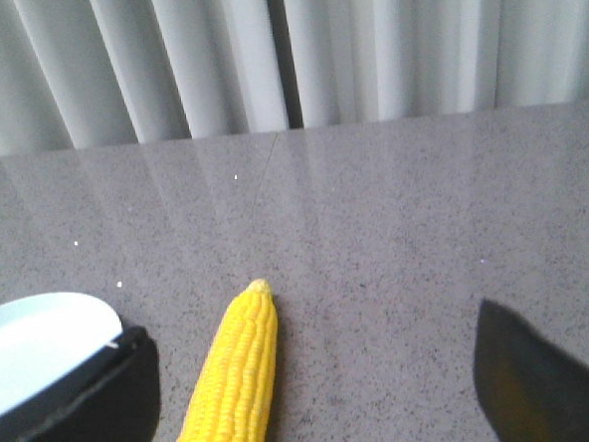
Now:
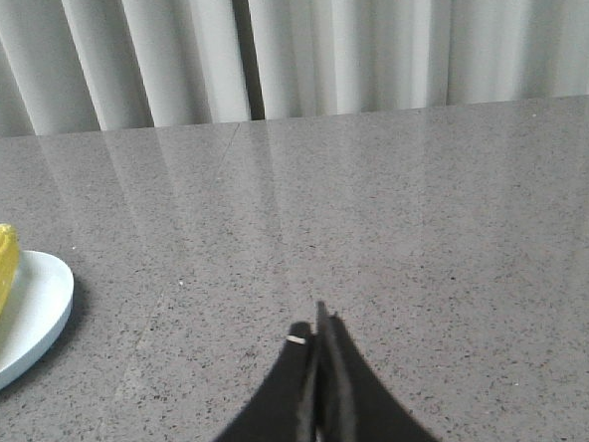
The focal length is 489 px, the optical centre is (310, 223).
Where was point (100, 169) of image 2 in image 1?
[141, 189]
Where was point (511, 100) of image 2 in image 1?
[568, 101]
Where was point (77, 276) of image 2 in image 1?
[124, 318]
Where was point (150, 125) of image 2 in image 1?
[187, 136]
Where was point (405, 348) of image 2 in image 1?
[472, 419]
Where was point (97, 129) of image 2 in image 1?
[134, 142]
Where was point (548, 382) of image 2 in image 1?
out of view
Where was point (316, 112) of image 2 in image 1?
[357, 117]
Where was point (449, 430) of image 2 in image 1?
out of view
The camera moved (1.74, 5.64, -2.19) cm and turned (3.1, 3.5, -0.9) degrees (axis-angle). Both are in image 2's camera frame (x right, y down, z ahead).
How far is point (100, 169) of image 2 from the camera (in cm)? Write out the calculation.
In image 1: (141, 189)
Lens distortion: small
Without the rotation = (141, 189) rotated by (-3.1, -3.5, 0.9) degrees = (108, 212)
Disparity in y = 212 - 169 = 43 px
Pixels from centre = 212 - 223 = -11 px
Depth = (focal length × move down - pixels from centre × move ahead) / disparity = (489 × 5.64 - (-11) × (-2.19)) / 43 = (2757.96 - 24.09) / 43 = 2733.87 / 43 = 63.6 cm
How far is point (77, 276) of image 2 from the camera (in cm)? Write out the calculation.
In image 1: (124, 318)
Lens distortion: small
Without the rotation = (124, 318) rotated by (-3.1, -3.5, 0.9) degrees = (85, 345)
Disparity in y = 345 - 276 = 69 px
Pixels from centre = 345 - 223 = 122 px
Depth = (focal length × move down - pixels from centre × move ahead) / disparity = (489 × 5.64 - 122 × (-2.19)) / 69 = (2757.96 - (-267.18)) / 69 = 3025.14 / 69 = 43.8 cm
